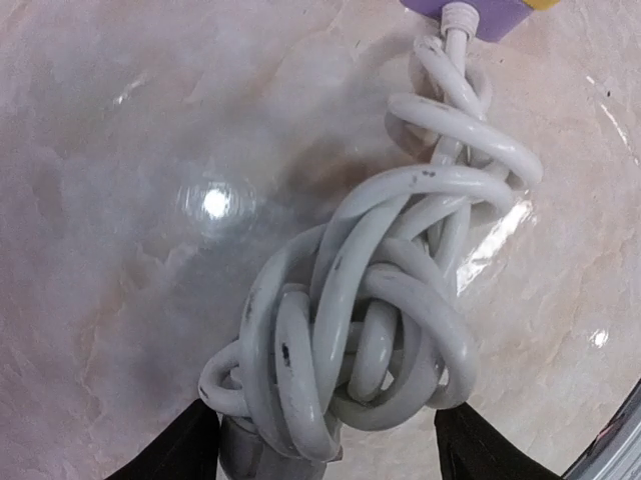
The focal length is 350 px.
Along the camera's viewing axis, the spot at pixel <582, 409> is 14 cm out.
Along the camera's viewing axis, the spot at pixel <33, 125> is 10 cm out.
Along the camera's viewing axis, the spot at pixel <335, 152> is 12 cm out.
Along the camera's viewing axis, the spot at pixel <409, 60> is 12 cm out.
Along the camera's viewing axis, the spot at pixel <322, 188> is 12 cm out.
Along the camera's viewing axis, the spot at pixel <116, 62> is 11 cm out.
